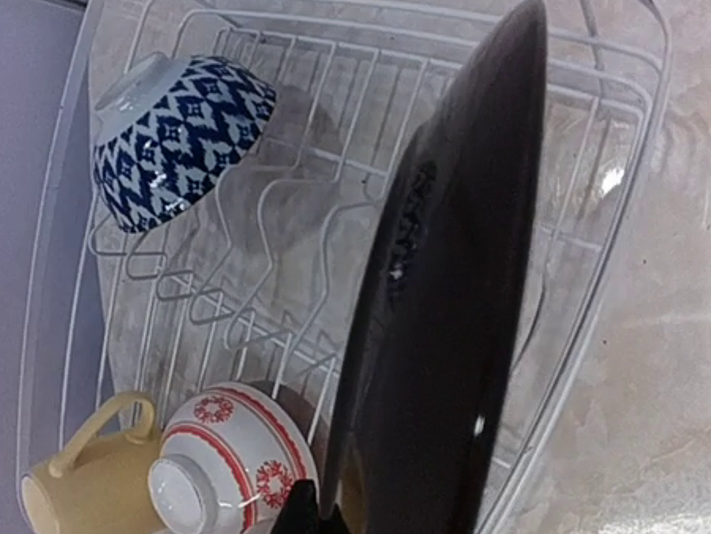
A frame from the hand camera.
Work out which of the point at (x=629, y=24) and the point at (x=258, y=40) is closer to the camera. The point at (x=629, y=24).
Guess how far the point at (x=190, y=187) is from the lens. 25.2 cm.
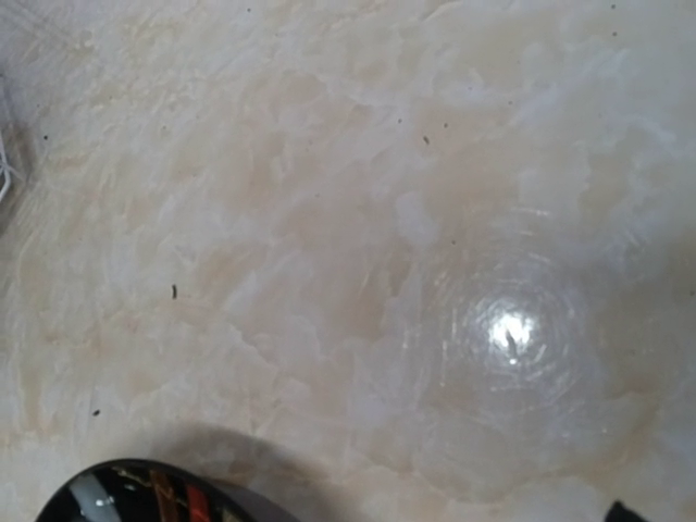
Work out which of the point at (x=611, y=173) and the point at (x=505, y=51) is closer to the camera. The point at (x=611, y=173).
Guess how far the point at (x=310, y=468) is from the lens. 20.4 cm.
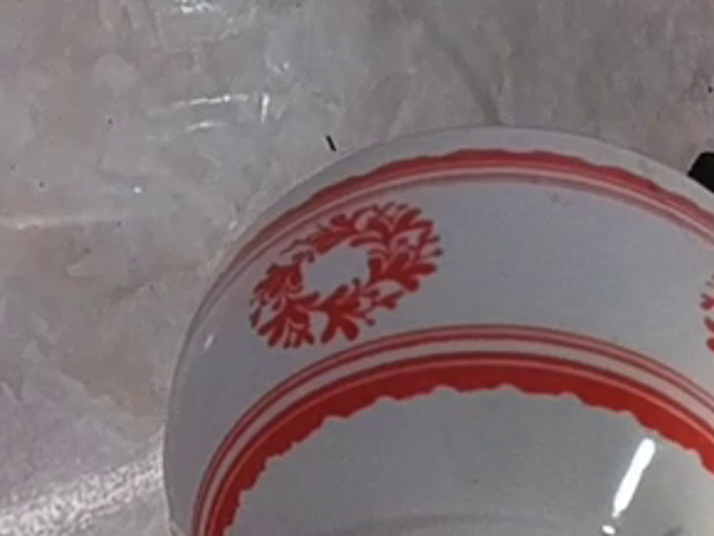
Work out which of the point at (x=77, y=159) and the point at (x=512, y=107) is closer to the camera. The point at (x=77, y=159).
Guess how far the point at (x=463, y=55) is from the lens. 45.1 cm.
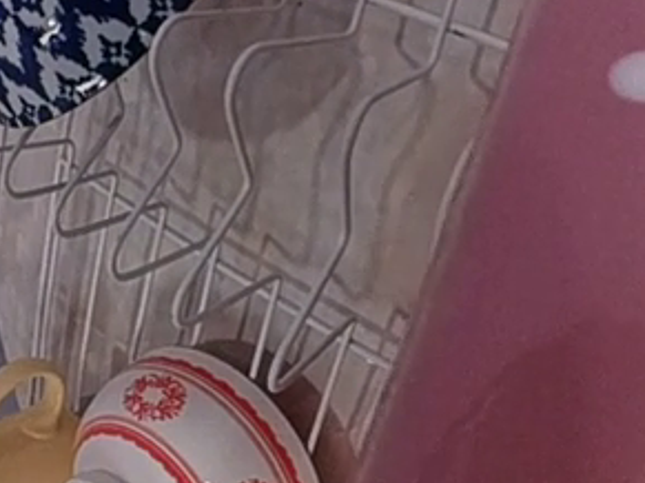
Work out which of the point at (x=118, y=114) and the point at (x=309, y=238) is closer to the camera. The point at (x=309, y=238).
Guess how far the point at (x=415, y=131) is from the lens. 25.9 cm.
